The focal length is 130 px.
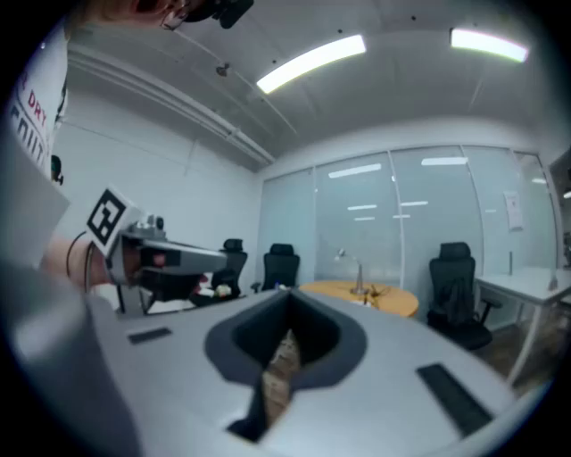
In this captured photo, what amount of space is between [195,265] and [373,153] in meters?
2.15

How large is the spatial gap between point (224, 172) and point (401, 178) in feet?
8.90

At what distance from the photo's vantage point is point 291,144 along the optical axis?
8.005ft

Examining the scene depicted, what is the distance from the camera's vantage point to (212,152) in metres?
2.03

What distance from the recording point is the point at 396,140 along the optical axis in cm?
137.8

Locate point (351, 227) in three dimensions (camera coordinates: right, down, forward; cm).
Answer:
(78.8, 2.6, 159.3)

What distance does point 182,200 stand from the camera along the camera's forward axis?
1610 millimetres

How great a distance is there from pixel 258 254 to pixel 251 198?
3.662 feet

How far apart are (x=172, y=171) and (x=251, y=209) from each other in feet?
4.90

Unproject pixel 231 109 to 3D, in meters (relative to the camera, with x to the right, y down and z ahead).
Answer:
(-1.123, -2.298, 2.060)

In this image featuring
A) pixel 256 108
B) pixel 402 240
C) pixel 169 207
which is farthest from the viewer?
pixel 256 108

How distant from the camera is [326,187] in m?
1.86

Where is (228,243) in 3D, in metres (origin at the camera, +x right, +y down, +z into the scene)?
(-0.882, 0.271, 1.894)

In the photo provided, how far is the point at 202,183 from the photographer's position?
1.87 meters

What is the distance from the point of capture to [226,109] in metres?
2.02

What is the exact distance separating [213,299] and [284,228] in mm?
1412

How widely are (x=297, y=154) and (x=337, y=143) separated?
2.441 ft

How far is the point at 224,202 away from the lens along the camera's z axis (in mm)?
2150

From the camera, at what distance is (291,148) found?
2.42 meters

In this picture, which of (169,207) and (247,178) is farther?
(247,178)

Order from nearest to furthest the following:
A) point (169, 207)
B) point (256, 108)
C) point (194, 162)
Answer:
1. point (169, 207)
2. point (194, 162)
3. point (256, 108)

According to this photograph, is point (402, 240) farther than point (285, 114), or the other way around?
point (285, 114)

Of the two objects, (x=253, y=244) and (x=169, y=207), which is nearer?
(x=169, y=207)
